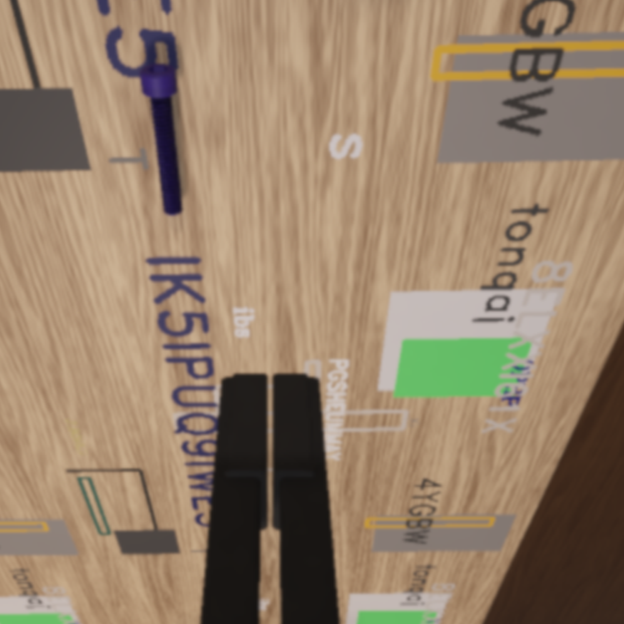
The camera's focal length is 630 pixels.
What distance separates the bolt at 164,132 from the camera?
Options: 2.9 in | 4.2 in | 6.1 in | 8.8 in
8.8 in
Say the depth of point 561,484.
Options: 97.4 in | 62.0 in | 25.1 in | 39.4 in
62.0 in
What's the distance to point 415,572 from the camera position?
Options: 3.9 in | 8.4 in | 18.1 in
18.1 in
Say the depth of point 291,184.
Options: 4.9 in | 1.2 in | 9.9 in | 2.5 in
9.9 in
Estimate the real-world distance between the bolt at 164,132 and point 596,541.
Options: 73.8 in | 19.5 in | 37.9 in
73.8 in
how about point 596,541, is it farther than 30 in from the camera
Options: No | Yes
Yes
